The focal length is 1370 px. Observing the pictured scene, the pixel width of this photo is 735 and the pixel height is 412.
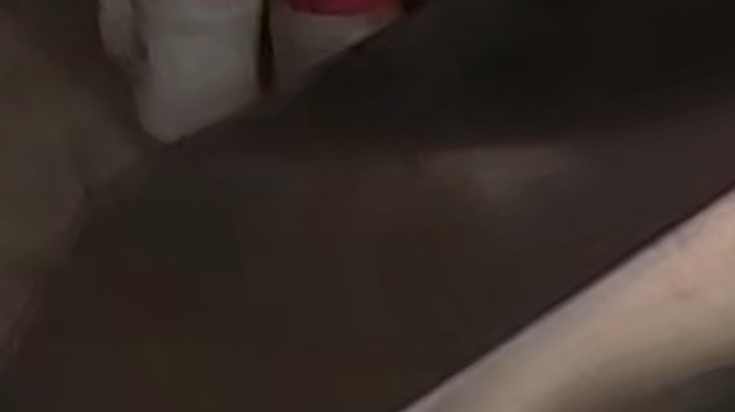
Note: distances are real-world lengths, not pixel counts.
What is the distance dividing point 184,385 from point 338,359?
11.5cm

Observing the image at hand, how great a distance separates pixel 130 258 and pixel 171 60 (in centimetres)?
60.6

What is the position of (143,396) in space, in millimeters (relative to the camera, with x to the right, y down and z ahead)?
(-164, 140, 1004)

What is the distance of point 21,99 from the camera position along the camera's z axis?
1.839 meters

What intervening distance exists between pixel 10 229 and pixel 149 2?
298 millimetres

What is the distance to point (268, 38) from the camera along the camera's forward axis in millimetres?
1555

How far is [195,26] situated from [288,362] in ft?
2.040

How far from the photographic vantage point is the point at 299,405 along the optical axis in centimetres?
103.0

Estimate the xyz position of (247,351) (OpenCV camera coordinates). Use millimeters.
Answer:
(-87, 106, 995)

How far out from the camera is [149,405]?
39.76 inches

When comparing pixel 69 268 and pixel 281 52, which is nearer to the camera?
pixel 69 268

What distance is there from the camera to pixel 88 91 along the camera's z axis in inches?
72.26

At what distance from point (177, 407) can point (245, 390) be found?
52 mm

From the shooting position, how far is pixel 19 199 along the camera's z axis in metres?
1.490

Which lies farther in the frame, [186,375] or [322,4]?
[322,4]

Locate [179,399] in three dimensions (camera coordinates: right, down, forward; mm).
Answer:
(-140, 144, 1013)

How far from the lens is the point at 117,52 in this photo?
5.942 feet

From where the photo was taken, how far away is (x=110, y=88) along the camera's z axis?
1839 mm

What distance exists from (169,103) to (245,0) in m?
0.142

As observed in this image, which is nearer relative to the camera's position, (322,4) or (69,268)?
(69,268)

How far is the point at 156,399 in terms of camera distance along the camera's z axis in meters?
1.009
